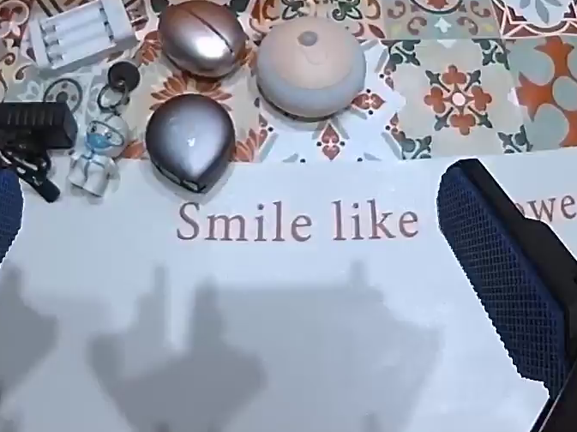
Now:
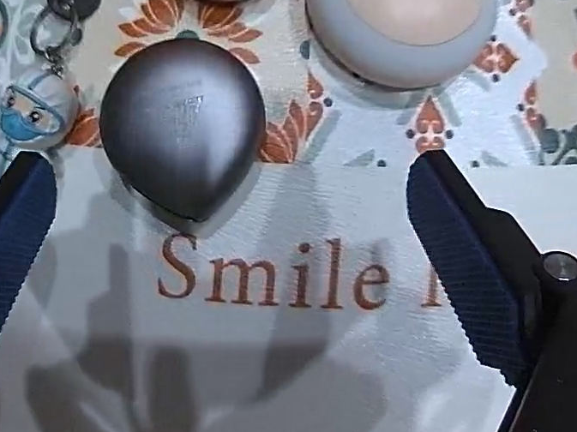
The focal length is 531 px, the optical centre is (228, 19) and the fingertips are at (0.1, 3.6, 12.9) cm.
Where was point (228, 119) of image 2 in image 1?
[216, 140]
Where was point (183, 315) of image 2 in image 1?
[192, 248]
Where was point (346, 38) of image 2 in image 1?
[278, 93]
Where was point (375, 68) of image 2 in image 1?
[296, 108]
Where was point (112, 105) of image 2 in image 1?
[152, 129]
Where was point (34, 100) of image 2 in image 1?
[108, 126]
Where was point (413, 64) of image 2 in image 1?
[316, 106]
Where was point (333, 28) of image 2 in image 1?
[271, 89]
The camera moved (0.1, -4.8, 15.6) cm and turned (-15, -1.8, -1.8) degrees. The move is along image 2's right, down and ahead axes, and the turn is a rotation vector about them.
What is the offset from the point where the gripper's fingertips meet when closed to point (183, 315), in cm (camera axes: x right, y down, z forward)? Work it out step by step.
Match in image 1: (192, 248)
Lens distortion: significant, but it mostly cancels in the depth
Corrected for the turn = (192, 248) rotated by (15, 1.8, 1.8) degrees = (206, 96)
Parallax in y = 96 - 315 = -219 px
Pixels from centre = 96 - 19 = 77 px
Depth = (focal length * move down - pixels from centre * move ahead) / parallax = (531 * (-4.8) - 77 * 15.6) / (-219) = (-2548.8 - 1201.2) / (-219) = -3750 / (-219) = 17.1 cm
Right of the camera: about -1.7 cm
Down from the camera: about 10.8 cm
From the fingertips = (right, down, depth) - fingertips = (-1.7, 10.8, 17.1) - (0.1, 3.6, 12.9) = (-1.8, 7.2, 4.2) cm
Between the fingers? no
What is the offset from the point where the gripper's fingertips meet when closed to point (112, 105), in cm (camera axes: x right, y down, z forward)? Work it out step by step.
Match in image 1: (152, 129)
Lens distortion: small
Corrected for the turn = (152, 129) rotated by (15, 1.8, 1.8) degrees = (169, -14)
Parallax in y = -14 - 105 = -119 px
Pixels from centre = -14 - 19 = -33 px
Depth = (focal length * move down - pixels from centre * move ahead) / parallax = (531 * (-4.8) - (-33) * 15.6) / (-119) = (-2548.8 - (-514.8)) / (-119) = -2034 / (-119) = 17.1 cm
Right of the camera = (x - centre x) * depth / focal length = (112 - 228) * 17.1 / 531 = -3.7 cm
Down from the camera = (y - centre y) * depth / focal length = (105 - 19) * 17.1 / 531 = 2.8 cm
From the fingertips = (right, down, depth) - fingertips = (-3.7, 2.8, 17.1) - (0.1, 3.6, 12.9) = (-3.8, -0.8, 4.2) cm
Between the fingers? no
